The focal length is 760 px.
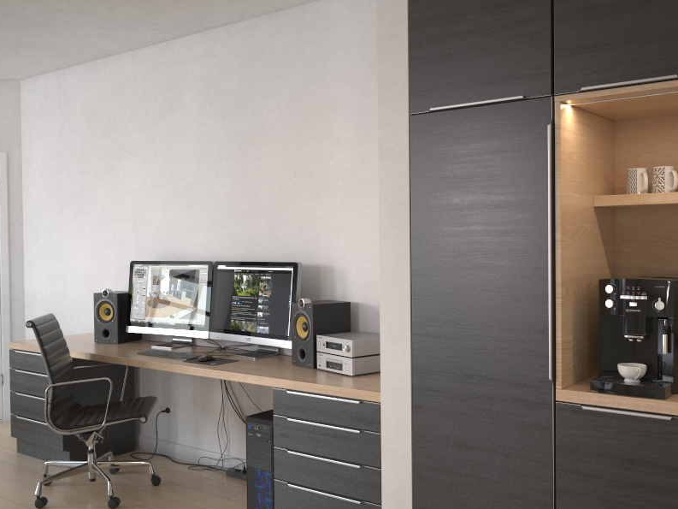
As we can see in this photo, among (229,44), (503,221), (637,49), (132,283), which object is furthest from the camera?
(132,283)

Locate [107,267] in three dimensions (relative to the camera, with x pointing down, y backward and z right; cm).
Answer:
(9, -533, -164)

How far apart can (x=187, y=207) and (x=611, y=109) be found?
277 cm

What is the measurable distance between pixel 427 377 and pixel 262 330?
1381mm

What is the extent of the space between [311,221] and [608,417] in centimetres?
204

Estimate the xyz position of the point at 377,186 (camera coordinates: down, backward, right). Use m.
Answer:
(-0.35, -3.91, 0.20)

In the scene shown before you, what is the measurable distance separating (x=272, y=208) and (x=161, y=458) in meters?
1.85

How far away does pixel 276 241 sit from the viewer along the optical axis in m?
4.34

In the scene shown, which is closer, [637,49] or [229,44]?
[637,49]

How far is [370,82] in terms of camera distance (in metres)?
3.92

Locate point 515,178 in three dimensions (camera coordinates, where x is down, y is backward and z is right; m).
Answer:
(-0.28, -2.81, 0.65)

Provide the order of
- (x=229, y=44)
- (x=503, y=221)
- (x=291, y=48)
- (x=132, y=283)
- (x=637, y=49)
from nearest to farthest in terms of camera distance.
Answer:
(x=637, y=49) < (x=503, y=221) < (x=291, y=48) < (x=229, y=44) < (x=132, y=283)

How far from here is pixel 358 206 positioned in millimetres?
3985

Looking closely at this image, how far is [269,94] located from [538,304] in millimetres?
2237

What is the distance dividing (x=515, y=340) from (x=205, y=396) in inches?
98.1

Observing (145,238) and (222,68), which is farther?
(145,238)

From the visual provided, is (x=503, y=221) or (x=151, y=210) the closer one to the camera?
(x=503, y=221)

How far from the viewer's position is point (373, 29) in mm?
3911

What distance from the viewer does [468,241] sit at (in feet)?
9.62

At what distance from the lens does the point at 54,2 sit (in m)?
4.08

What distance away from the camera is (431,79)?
3018mm

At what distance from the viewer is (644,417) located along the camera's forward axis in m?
2.54

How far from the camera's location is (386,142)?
315 centimetres
